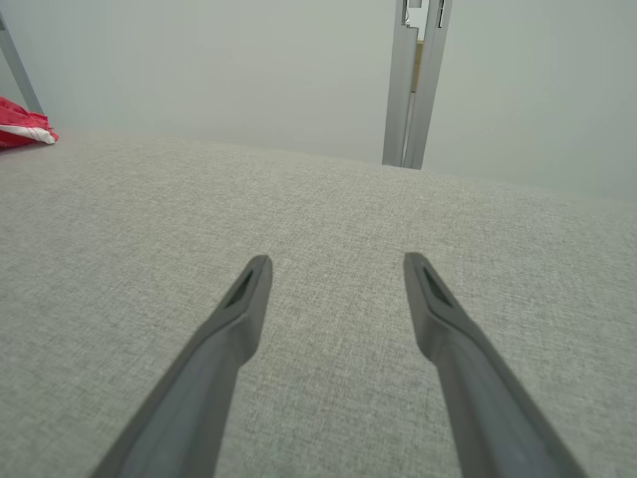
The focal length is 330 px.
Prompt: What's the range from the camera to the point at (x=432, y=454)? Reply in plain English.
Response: Relative to the camera, the point at (x=432, y=454) sits at a depth of 106 mm.

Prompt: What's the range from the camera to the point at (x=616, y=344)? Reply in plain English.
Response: Relative to the camera, the point at (x=616, y=344) sits at a depth of 138 mm.

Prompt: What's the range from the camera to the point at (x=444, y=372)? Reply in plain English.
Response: Relative to the camera, the point at (x=444, y=372) sits at a depth of 76 mm.

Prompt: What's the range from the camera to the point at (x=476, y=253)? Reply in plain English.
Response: Relative to the camera, the point at (x=476, y=253) sits at a depth of 190 mm.

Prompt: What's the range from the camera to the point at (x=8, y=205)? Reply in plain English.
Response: Relative to the camera, the point at (x=8, y=205) sits at a depth of 246 mm.

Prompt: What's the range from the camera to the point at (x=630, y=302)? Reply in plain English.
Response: Relative to the camera, the point at (x=630, y=302) sits at a depth of 158 mm.

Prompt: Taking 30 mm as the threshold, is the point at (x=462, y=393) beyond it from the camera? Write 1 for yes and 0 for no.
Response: 1

